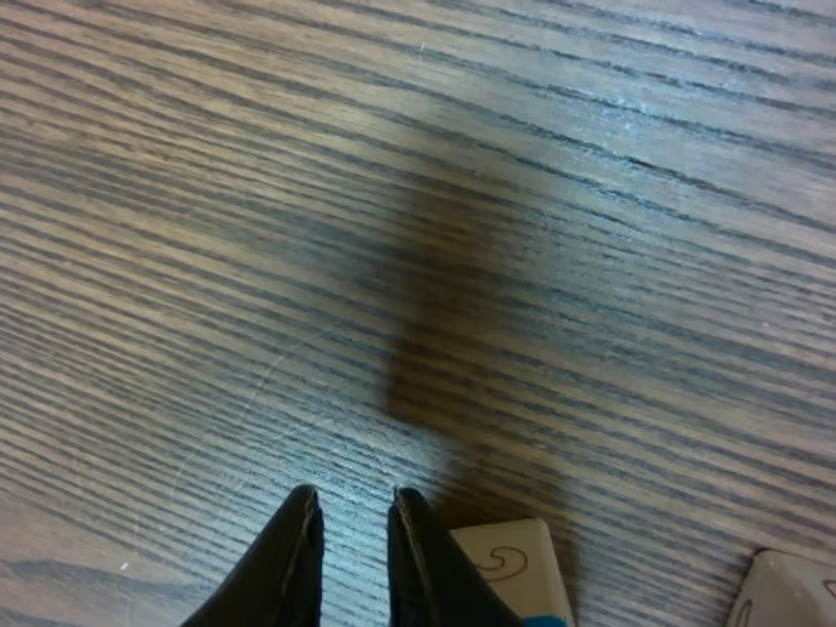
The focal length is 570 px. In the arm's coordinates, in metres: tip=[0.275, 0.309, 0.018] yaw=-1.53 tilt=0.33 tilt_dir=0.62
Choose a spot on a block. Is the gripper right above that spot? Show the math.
Block: at (509, 549)
Where the gripper would land: (375, 454)
Offset right in the picture ≈ 0.028 m
Offset up in the picture ≈ -0.011 m
Picture right, in the arm's axes = (cos(yaw), sin(yaw)) = (cos(-1.53), sin(-1.53)) = (0.041, -0.999)
Picture up, in the arm's axes = (-sin(yaw), cos(yaw)) = (0.999, 0.041)
Move = offset right × picture right + offset up × picture up = 0.028 × (0.041, -0.999) + (-0.011) × (0.999, 0.041) = (-0.010, -0.028) m
New position = tip + move = (0.275, 0.309) + (-0.010, -0.028) = (0.265, 0.281) m
Length of the move = √((-0.010)² + (-0.028)²) = 0.030 m
Lined up (within 0.02 m)? 0.030 ≥ 0.02, so no
